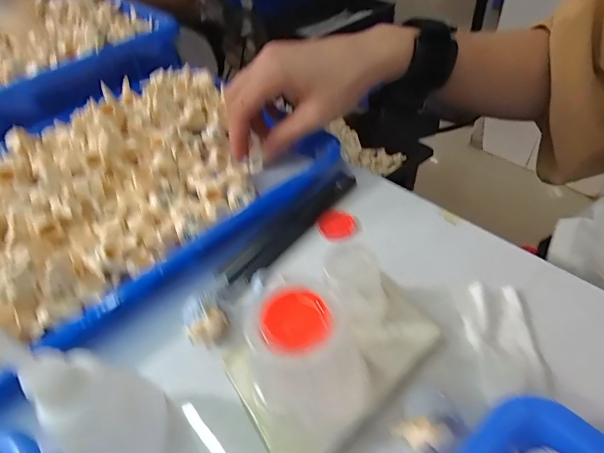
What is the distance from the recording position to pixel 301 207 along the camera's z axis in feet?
0.91

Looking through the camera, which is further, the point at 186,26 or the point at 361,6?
the point at 361,6

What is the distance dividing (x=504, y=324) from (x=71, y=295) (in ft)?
0.81

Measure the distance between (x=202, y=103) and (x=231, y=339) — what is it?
23.4 cm

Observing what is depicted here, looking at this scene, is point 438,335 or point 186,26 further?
point 186,26

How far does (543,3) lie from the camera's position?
1.28m

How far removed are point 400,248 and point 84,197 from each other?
220 mm

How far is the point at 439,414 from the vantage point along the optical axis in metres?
0.16

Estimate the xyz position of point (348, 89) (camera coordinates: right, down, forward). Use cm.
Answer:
(3.2, -9.3, 27.0)

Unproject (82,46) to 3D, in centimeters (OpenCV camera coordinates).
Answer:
(-22.3, -18.1, 40.1)

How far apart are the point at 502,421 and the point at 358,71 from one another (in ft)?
0.73

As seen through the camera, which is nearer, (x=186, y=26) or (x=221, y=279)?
(x=221, y=279)

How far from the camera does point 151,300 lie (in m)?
0.23

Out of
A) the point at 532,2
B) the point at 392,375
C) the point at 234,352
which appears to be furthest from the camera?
the point at 532,2

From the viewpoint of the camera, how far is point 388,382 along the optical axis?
0.597 feet

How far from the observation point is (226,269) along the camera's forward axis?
248mm

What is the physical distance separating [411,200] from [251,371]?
17.2 centimetres

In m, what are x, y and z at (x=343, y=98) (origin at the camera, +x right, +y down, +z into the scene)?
(0.028, -0.088, 0.272)

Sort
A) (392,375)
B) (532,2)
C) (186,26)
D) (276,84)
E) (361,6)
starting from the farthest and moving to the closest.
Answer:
(361,6) → (532,2) → (186,26) → (276,84) → (392,375)

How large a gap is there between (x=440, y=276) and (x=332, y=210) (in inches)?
3.60

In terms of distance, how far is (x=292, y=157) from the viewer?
1.034 feet

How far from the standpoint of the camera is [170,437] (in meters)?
0.18

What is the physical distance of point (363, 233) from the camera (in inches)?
10.33
